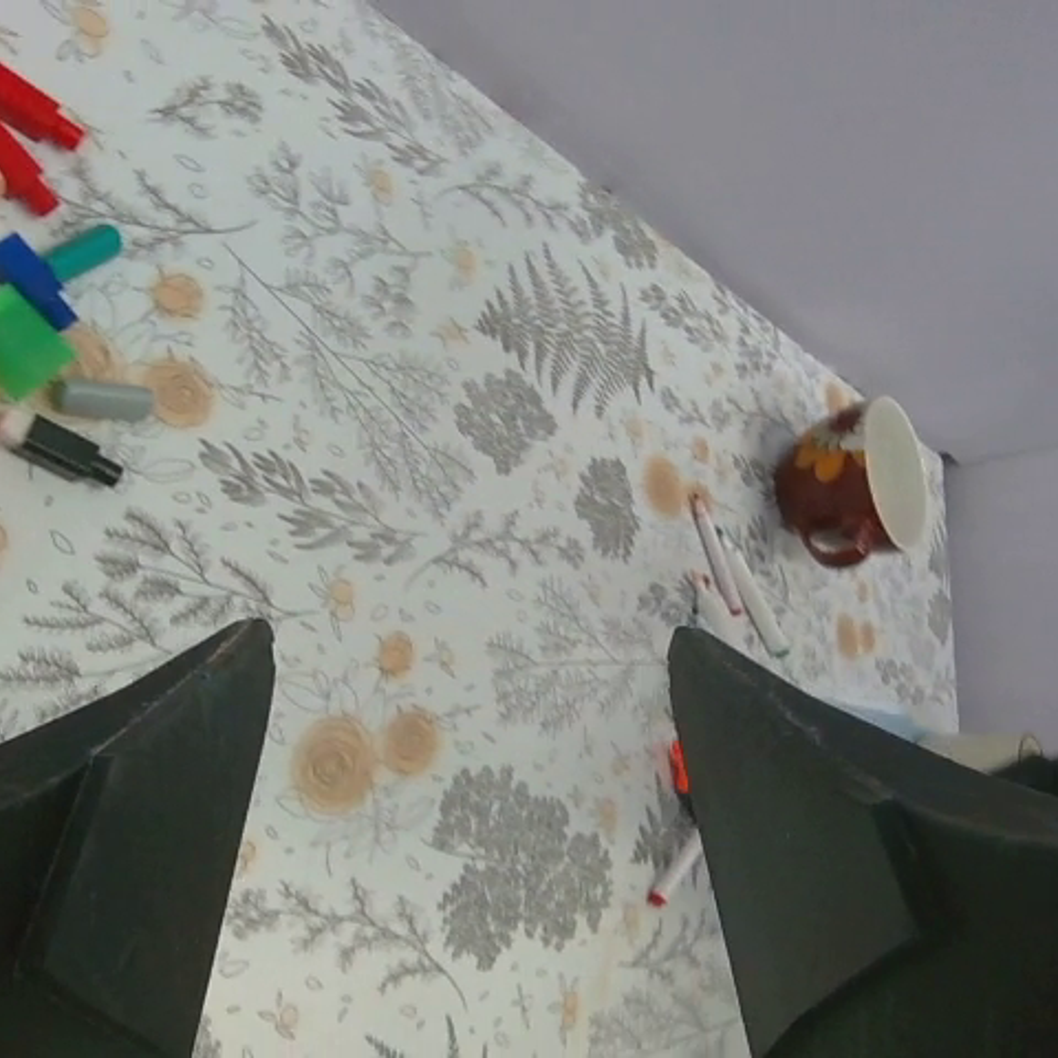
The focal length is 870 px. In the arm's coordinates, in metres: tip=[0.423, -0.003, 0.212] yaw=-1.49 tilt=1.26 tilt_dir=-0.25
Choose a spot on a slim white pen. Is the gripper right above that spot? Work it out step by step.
Slim white pen: at (710, 545)
Going straight down, the gripper lands at: (64, 692)
Offset right in the image ≈ 0.388 m
Offset up in the image ≈ 0.113 m
Image right, in the arm's axes = (cos(yaw), sin(yaw)) = (cos(-1.49), sin(-1.49)) = (0.081, -0.997)
Image up, in the arm's axes = (-sin(yaw), cos(yaw)) = (0.997, 0.081)
Move = offset right × image right + offset up × image up = 0.388 × (0.081, -0.997) + 0.113 × (0.997, 0.081) = (0.144, -0.378) m
New position = tip + move = (0.423, -0.003) + (0.144, -0.378) = (0.567, -0.381) m
Distance to move = √(0.144² + (-0.378)²) = 0.404 m
Lined up (within 0.02 m)? 0.404 ≥ 0.02, so no
